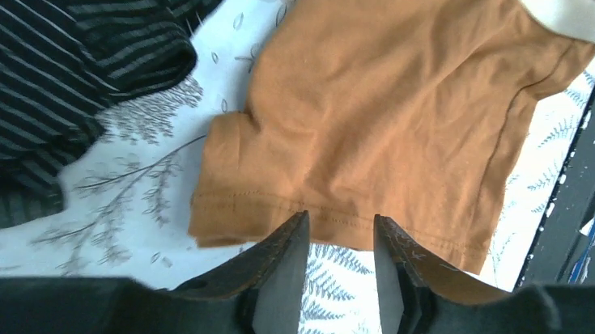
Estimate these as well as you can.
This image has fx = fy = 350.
I need the distance between the fingertips and the brown fabric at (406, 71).
(A) 16.8 centimeters
(B) 64.9 centimeters
(C) 33.1 centimeters
(D) 8.6 centimeters

D

side-to-side offset of the black garment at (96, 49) from fingertips
(A) 8.0 centimeters to the right
(B) 8.0 centimeters to the left

B

How far away is the waistband from the hand's fingertips?
(A) 9.6 centimeters
(B) 20.4 centimeters

B

